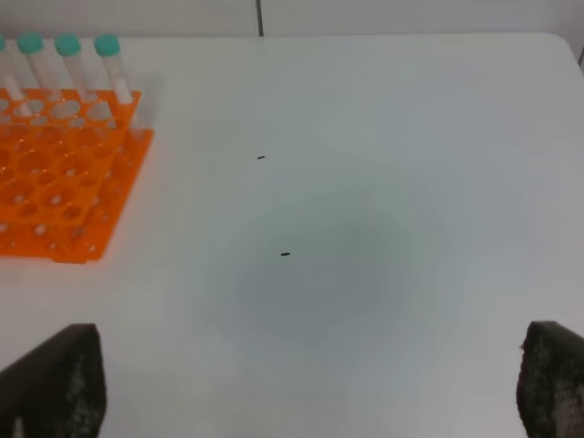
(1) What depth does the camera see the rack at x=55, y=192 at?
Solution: Roughly 46.8 cm from the viewpoint.
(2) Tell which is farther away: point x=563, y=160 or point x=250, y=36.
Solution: Point x=250, y=36, by depth.
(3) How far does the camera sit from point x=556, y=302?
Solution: Close to 43.7 cm.
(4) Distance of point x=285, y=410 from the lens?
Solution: That's 38.5 cm.
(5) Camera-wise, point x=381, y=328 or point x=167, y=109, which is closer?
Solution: Should be point x=381, y=328.
